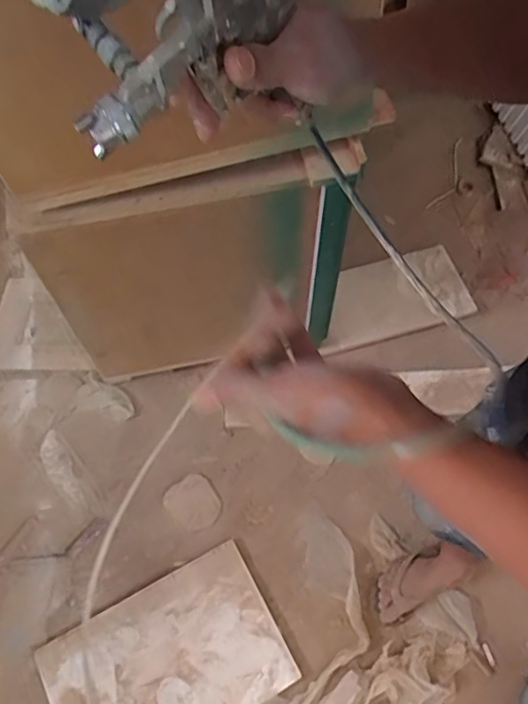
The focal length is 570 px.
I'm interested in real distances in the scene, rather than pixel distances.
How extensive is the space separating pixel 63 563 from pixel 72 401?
1.340 ft

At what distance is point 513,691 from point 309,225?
1.057m

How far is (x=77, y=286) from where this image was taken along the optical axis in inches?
42.67

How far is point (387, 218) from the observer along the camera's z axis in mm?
1763

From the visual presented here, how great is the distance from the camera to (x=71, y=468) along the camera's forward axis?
1.399 m

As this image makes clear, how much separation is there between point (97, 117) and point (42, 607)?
1254mm

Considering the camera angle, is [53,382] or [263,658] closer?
[263,658]

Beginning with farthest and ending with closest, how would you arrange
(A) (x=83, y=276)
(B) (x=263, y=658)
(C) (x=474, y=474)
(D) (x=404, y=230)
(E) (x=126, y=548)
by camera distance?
(D) (x=404, y=230) → (E) (x=126, y=548) → (B) (x=263, y=658) → (A) (x=83, y=276) → (C) (x=474, y=474)

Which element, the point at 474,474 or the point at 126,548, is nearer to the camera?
the point at 474,474

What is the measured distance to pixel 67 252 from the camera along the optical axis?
995mm

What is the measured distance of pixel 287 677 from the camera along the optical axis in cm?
117.8

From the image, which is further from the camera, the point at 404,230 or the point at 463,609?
the point at 404,230

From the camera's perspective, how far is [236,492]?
4.432 ft

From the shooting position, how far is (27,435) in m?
1.499

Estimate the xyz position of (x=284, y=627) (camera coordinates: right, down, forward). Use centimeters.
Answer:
(4.4, 59.6, 122.5)

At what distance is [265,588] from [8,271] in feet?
4.019

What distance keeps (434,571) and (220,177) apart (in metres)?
0.920

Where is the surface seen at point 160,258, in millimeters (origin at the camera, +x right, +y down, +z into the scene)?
(-195, -177, 1068)

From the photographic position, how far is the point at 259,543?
4.269 feet

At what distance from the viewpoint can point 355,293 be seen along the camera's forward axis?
158.0cm

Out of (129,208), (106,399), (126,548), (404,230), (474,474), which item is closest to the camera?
(474,474)

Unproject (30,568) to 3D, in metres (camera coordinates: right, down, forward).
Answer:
(-0.529, 0.491, 1.289)

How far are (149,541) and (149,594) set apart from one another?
0.124 meters
